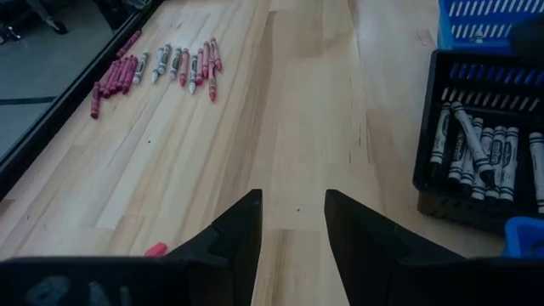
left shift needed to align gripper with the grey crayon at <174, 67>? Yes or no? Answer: Yes.
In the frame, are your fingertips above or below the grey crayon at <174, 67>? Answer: In the frame, the fingertips are below the grey crayon at <174, 67>.
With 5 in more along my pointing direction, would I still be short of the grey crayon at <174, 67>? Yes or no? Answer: Yes.
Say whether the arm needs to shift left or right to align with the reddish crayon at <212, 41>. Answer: Going by the photo, left.
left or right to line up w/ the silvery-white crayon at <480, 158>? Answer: From what I can see, right.
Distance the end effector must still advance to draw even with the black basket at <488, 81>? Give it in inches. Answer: That'd be 6.2 in.
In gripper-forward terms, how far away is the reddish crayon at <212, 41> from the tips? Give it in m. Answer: Estimated 0.374 m.
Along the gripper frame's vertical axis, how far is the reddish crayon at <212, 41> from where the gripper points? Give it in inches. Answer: The gripper should go 3.0 in up.
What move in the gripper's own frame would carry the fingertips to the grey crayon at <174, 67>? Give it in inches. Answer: You'd move 6.1 in left, 1.6 in up and 12.7 in forward.
